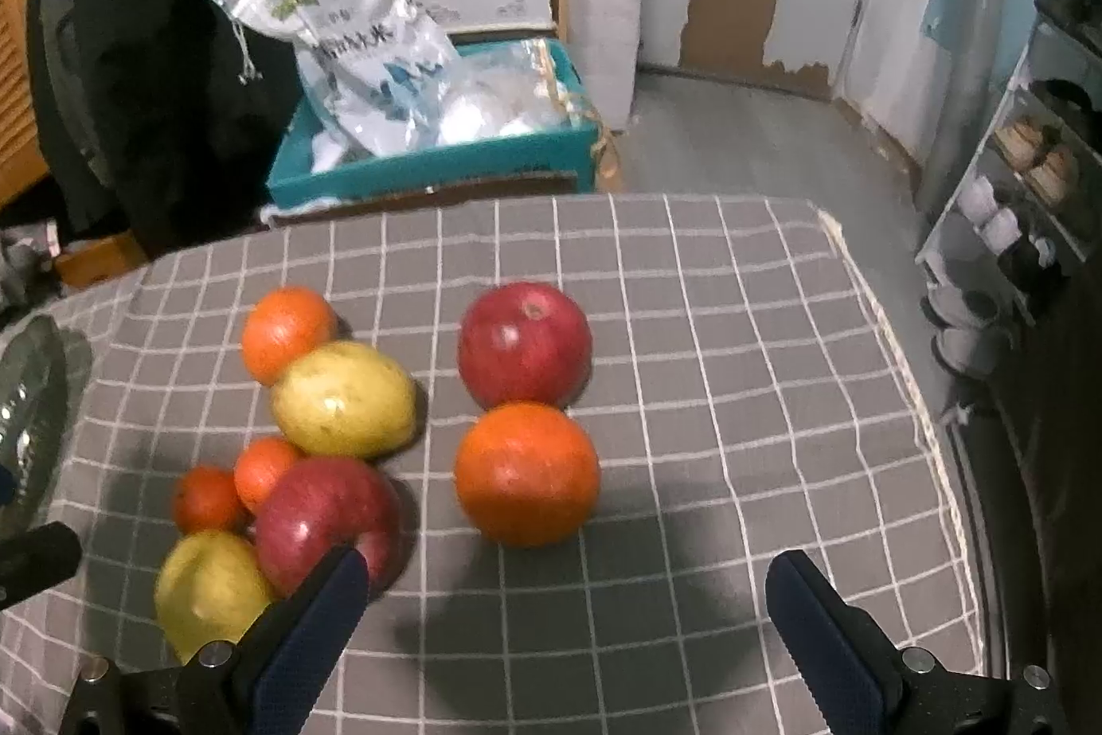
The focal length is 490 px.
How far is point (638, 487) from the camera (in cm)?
25.5
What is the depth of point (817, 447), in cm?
24.9
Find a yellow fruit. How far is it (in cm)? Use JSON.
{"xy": [345, 400], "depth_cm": 21.8}
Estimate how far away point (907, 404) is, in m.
0.245
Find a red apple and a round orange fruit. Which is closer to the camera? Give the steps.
Red apple: pixel (526, 334), depth ≈ 22.9 cm
Round orange fruit: pixel (526, 467), depth ≈ 20.6 cm
Compare the depths: 20.6 < 22.9
Answer: round orange fruit
